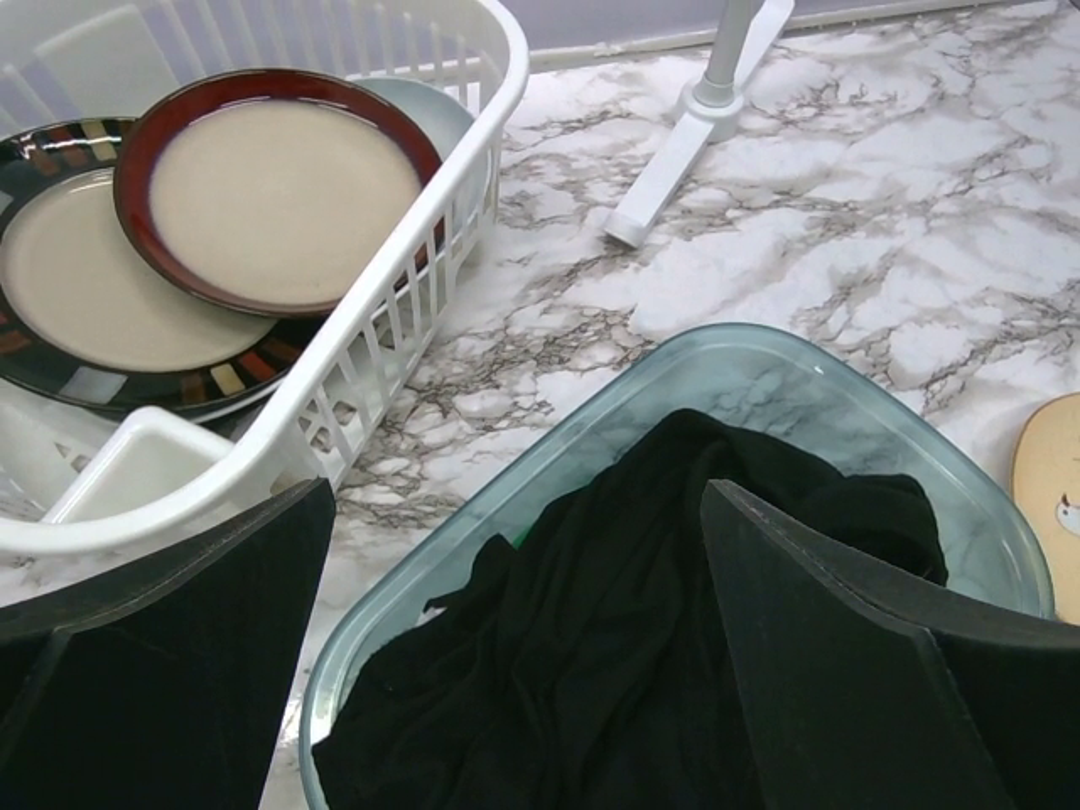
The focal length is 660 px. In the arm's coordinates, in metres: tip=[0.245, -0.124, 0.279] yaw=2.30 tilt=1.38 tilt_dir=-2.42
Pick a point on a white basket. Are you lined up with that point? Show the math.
White basket: at (88, 485)
Spot straight below the gripper: (517, 636)
Gap right in the picture ~ -0.205 m
Gap up in the picture ~ 0.064 m
Picture right, in the arm's axes = (cos(yaw), sin(yaw)) = (cos(2.30), sin(2.30)) = (-0.666, 0.746)
Picture up, in the arm's axes = (-sin(yaw), cos(yaw)) = (-0.746, -0.666)
Move = gap right * picture right + gap up * picture up = -0.205 * (-0.666, 0.746) + 0.064 * (-0.746, -0.666) = (0.089, -0.196) m
New position = tip + move = (0.245, -0.124) + (0.089, -0.196) = (0.334, -0.320) m
Distance to move = sqrt(0.089**2 + (-0.196)**2) = 0.215 m
Lined up (within 0.02 m)? 0.215 >= 0.02, so no
